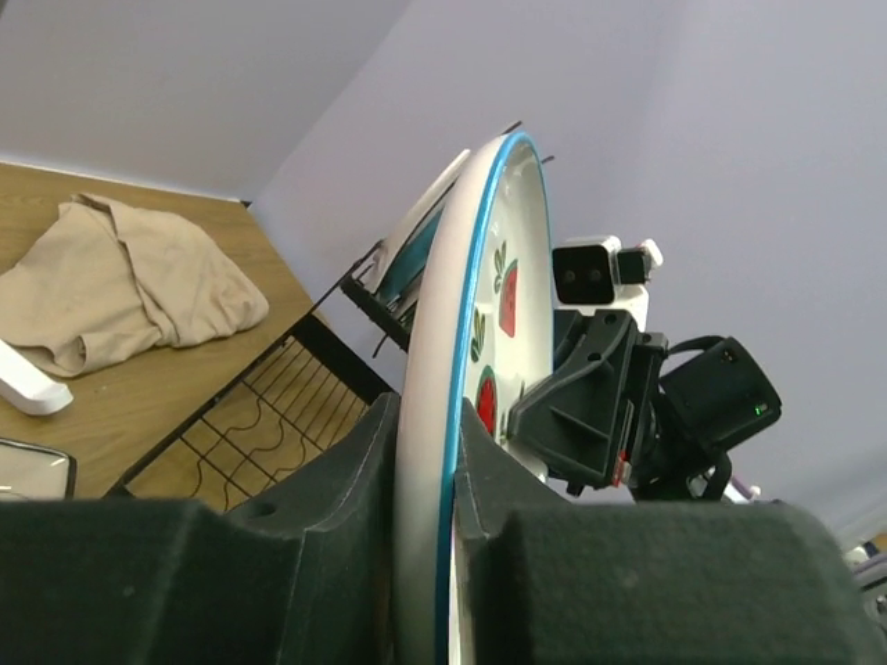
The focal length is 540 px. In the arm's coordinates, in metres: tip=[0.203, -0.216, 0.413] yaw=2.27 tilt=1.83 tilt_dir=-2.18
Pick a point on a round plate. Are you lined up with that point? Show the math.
Round plate: at (503, 245)
Where the gripper would land if lowered straight down: below the image
Offset right in the image ≈ 0.011 m
Offset up in the image ≈ 0.092 m
Image right, in the arm's axes = (cos(yaw), sin(yaw)) = (cos(2.27), sin(2.27)) = (-0.644, 0.765)
Image up, in the arm's axes = (-sin(yaw), cos(yaw)) = (-0.765, -0.644)
Move = offset right × image right + offset up × image up = 0.011 × (-0.644, 0.765) + 0.092 × (-0.765, -0.644) = (-0.077, -0.051) m
Target = tip + move = (0.203, -0.216) + (-0.077, -0.051) = (0.126, -0.267) m
Distance to move = √((-0.077)² + (-0.051)²) = 0.092 m
Lined up (within 0.02 m)? 0.092 ≥ 0.02, so no
